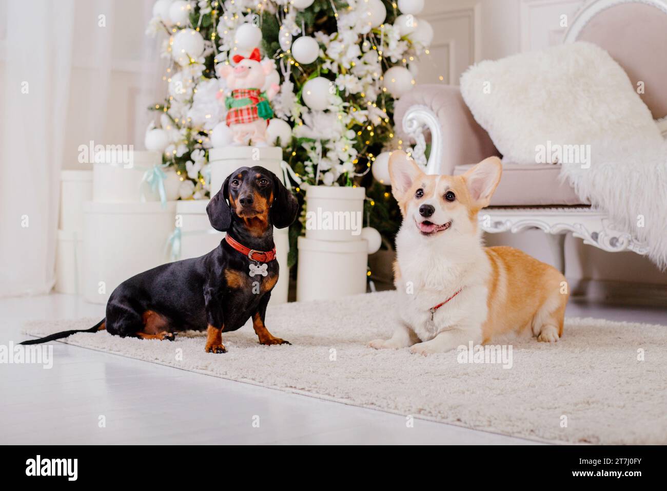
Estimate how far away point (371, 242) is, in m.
3.824
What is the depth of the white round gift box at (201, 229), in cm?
341.8
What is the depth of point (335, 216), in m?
3.539
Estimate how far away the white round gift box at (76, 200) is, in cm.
384.4
